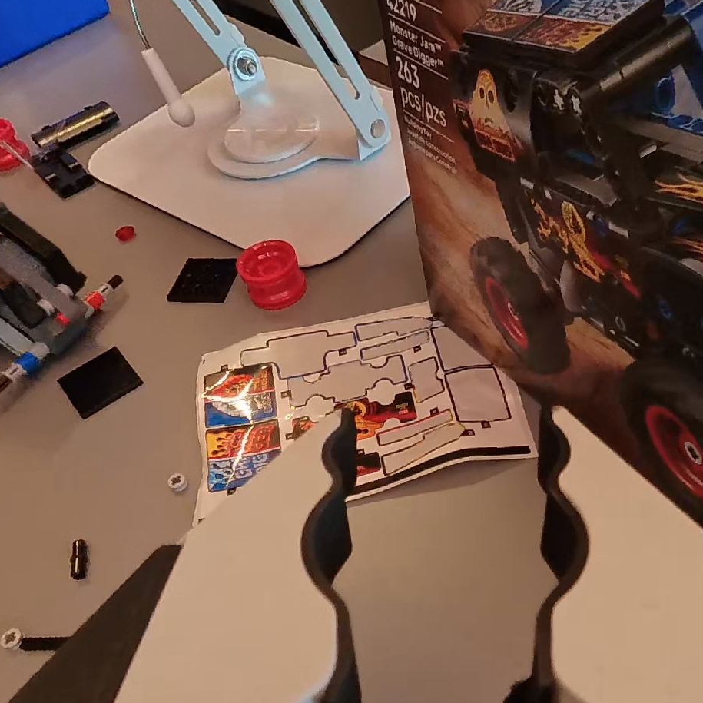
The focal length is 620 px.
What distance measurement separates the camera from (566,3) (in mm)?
155

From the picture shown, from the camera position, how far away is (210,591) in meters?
0.08

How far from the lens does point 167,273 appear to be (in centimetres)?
38.7

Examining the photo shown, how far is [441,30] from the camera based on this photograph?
202 millimetres

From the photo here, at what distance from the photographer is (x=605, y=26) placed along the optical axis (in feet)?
0.48

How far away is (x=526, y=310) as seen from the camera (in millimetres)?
234

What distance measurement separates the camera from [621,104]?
0.15m
